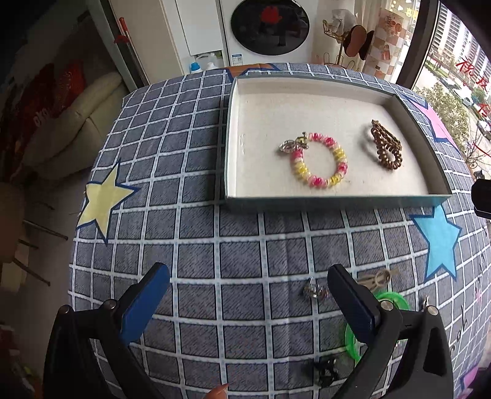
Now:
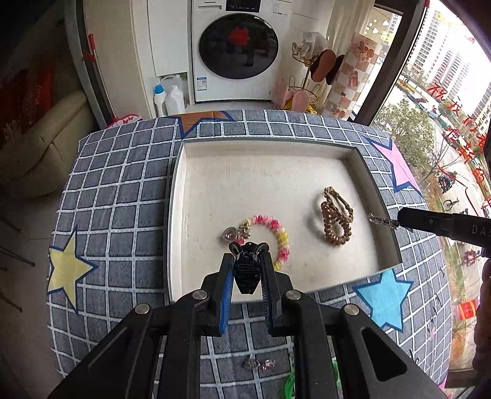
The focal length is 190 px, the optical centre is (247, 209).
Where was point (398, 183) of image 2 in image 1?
[437, 136]
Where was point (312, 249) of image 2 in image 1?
[367, 169]
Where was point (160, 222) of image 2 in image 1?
[213, 142]
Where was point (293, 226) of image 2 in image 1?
[347, 148]
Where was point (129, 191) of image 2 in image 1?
[180, 123]
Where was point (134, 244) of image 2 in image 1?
[184, 162]
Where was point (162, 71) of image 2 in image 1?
[195, 50]
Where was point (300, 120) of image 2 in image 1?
[341, 73]
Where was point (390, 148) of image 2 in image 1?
[426, 107]
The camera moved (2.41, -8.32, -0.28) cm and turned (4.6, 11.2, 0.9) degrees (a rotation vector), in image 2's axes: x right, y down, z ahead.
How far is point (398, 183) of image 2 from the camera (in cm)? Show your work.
Match in image 1: (437, 136)
Lens distortion: too large to triangulate
Estimated depth: about 30.7 cm
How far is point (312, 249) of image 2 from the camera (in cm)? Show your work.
Match in image 1: (367, 169)
Lens distortion: too large to triangulate
Estimated depth: about 22.3 cm
